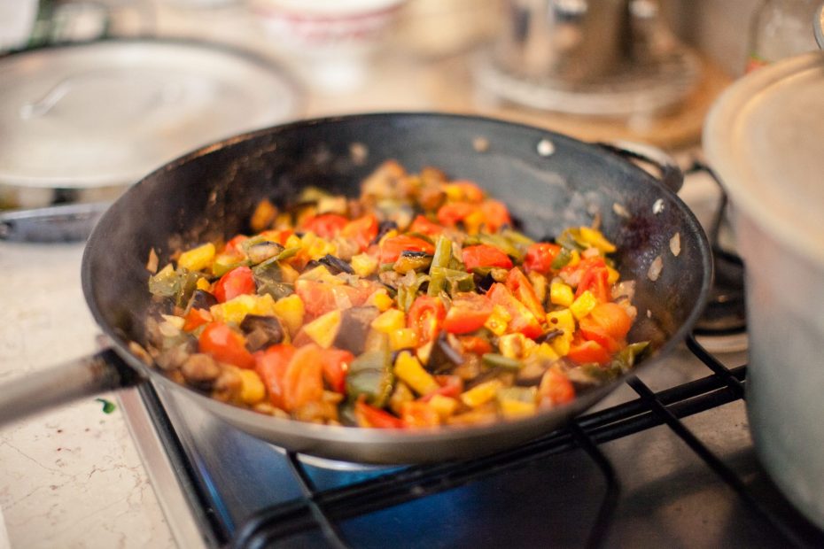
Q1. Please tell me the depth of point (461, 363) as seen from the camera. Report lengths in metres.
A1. 0.597 m

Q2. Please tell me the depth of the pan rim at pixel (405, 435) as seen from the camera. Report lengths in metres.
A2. 0.509 m

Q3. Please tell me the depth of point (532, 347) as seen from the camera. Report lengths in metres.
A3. 0.619 m

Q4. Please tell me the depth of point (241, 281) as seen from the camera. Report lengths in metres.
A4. 0.655 m

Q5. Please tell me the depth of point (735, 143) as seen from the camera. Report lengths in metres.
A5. 0.540 m

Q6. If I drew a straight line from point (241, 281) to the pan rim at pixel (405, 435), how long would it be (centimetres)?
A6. 18.8 cm

